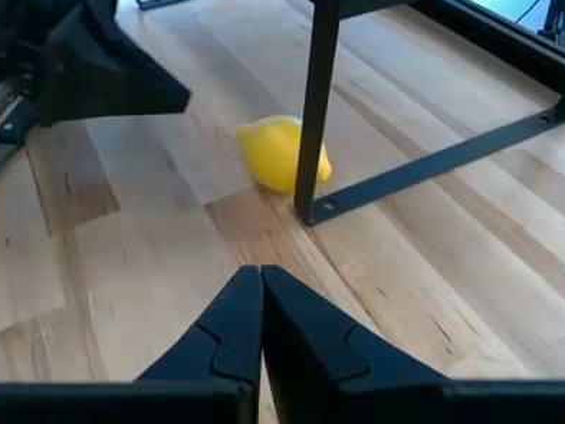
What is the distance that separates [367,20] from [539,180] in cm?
21.7

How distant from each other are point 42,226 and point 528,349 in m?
0.258

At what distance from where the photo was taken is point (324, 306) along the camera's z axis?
3.25 inches

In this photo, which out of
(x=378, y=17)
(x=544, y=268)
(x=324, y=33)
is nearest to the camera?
(x=324, y=33)

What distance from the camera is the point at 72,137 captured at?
311 millimetres

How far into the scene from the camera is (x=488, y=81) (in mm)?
374

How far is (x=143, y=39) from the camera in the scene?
15.90 inches

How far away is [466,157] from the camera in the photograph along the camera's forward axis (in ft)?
1.031

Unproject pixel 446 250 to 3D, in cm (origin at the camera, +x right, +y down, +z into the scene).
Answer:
(8.6, 2.1, 26.3)

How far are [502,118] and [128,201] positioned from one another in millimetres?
260

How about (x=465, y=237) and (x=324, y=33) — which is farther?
(x=465, y=237)

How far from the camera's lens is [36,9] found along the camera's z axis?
0.703 feet

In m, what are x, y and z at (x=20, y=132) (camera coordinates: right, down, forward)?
(-0.180, -0.055, 0.300)

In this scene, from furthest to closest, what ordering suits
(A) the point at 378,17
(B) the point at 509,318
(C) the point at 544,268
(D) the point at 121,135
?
(A) the point at 378,17, (D) the point at 121,135, (C) the point at 544,268, (B) the point at 509,318

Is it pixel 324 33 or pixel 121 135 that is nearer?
pixel 324 33

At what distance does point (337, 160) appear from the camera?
30.7cm

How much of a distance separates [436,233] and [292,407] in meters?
0.210

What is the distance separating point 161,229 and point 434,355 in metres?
0.153

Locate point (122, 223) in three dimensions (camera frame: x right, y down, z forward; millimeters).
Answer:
(-93, 7, 263)

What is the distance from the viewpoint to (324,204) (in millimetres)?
278

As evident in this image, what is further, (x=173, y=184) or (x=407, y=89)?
(x=407, y=89)

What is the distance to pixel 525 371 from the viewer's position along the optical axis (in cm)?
22.1

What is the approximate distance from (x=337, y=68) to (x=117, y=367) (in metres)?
0.280
